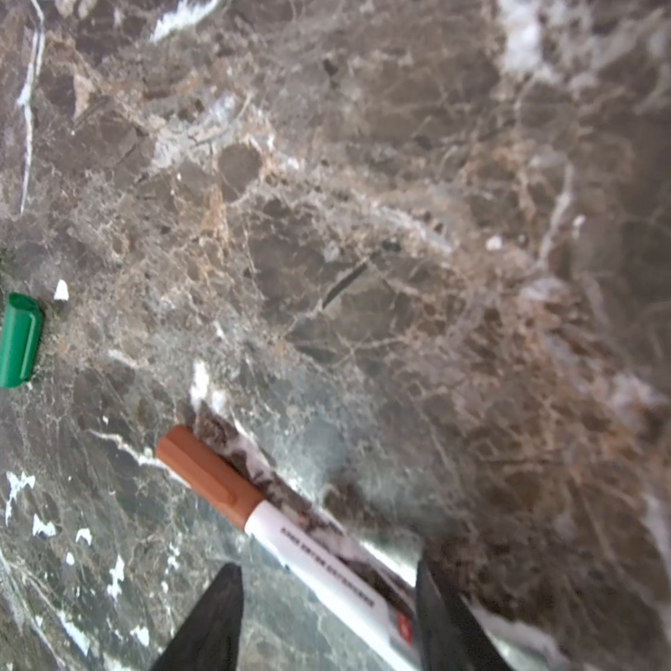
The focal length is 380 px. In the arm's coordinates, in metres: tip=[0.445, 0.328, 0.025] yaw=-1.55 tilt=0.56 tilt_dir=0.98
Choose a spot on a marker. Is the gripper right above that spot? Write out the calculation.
Marker: at (347, 595)
Going straight down, the gripper lands at: (345, 518)
Offset right in the picture ≈ 0.006 m
Offset up in the picture ≈ -0.013 m
Picture right, in the arm's axes = (cos(yaw), sin(yaw)) = (cos(-1.55), sin(-1.55)) = (0.021, -1.000)
Picture up, in the arm's axes = (-sin(yaw), cos(yaw)) = (1.000, 0.021)
Move = offset right × picture right + offset up × picture up = 0.006 × (0.021, -1.000) + (-0.013) × (1.000, 0.021) = (-0.013, -0.006) m
New position = tip + move = (0.445, 0.328) + (-0.013, -0.006) = (0.432, 0.322) m
Distance to move = √((-0.013)² + (-0.006)²) = 0.014 m
Lined up (within 0.02 m)? 0.014 < 0.02, so yes
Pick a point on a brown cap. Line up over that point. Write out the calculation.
Brown cap: at (183, 453)
Going straight down, the gripper lands at: (345, 518)
Offset right in the picture ≈ -0.051 m
Offset up in the picture ≈ 0.012 m
Picture right, in the arm's axes = (cos(yaw), sin(yaw)) = (cos(-1.55), sin(-1.55)) = (0.021, -1.000)
Picture up, in the arm's axes = (-sin(yaw), cos(yaw)) = (1.000, 0.021)
Move = offset right × picture right + offset up × picture up = -0.051 × (0.021, -1.000) + 0.012 × (1.000, 0.021) = (0.011, 0.051) m
New position = tip + move = (0.445, 0.328) + (0.011, 0.051) = (0.456, 0.379) m
Distance to move = √(0.011² + 0.051²) = 0.052 m
Already lined up (within 0.02 m)? 0.052 ≥ 0.02, so no
